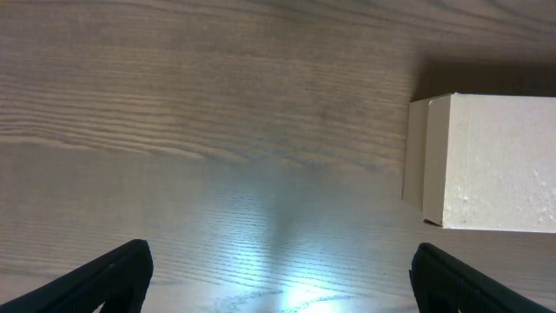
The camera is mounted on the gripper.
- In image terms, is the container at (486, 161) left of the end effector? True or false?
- False.
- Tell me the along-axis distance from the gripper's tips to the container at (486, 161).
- About 178 mm along the axis.
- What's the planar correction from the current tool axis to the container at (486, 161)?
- Go 206 mm right and 54 mm down.
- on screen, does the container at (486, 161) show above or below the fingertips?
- In the photo, the container at (486, 161) is above the fingertips.
